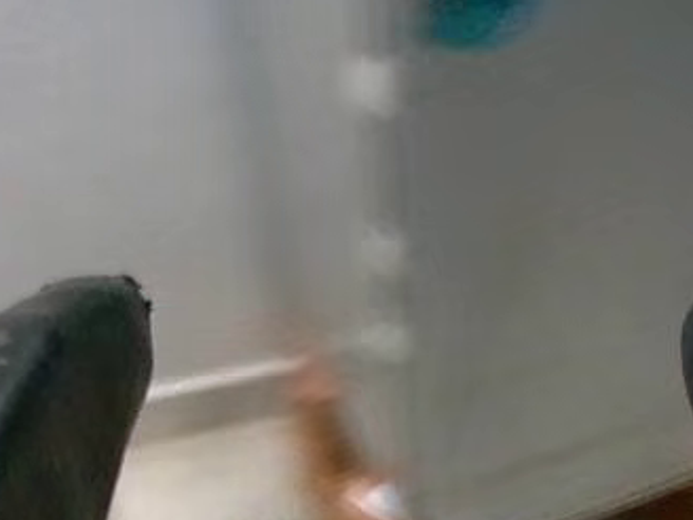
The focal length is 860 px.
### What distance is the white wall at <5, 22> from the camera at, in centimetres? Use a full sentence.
Along the camera's viewing axis, the white wall at <5, 22> is 87.7cm out.

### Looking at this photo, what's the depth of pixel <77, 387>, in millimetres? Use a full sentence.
Pixel <77, 387> lies at roughly 78mm from the camera.

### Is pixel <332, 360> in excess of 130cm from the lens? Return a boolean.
false

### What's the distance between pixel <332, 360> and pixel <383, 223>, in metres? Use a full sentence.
The Euclidean distance from pixel <332, 360> to pixel <383, 223> measures 0.321m.

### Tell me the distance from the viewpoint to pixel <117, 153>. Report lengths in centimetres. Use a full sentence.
The estimated depth of pixel <117, 153> from the camera is 95.7cm.

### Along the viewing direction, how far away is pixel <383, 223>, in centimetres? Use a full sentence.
Pixel <383, 223> is at a depth of 57.7cm.

